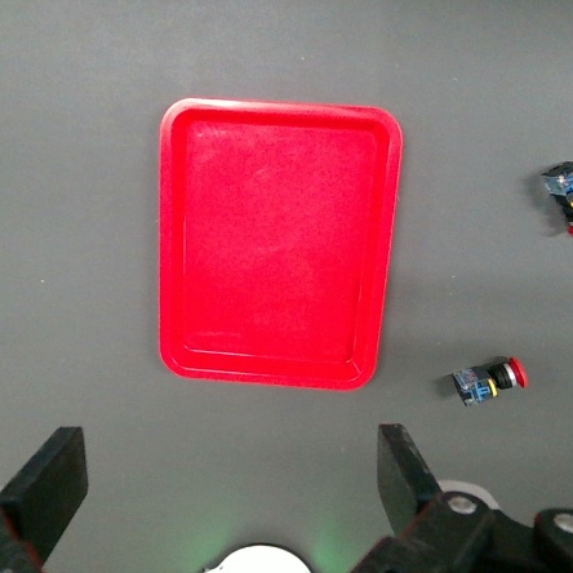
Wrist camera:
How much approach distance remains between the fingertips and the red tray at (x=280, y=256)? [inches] 17.5 inches
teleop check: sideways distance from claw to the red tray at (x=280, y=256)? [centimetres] right by 2.9 centimetres
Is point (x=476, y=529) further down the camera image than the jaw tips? yes
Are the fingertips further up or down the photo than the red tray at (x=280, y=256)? down
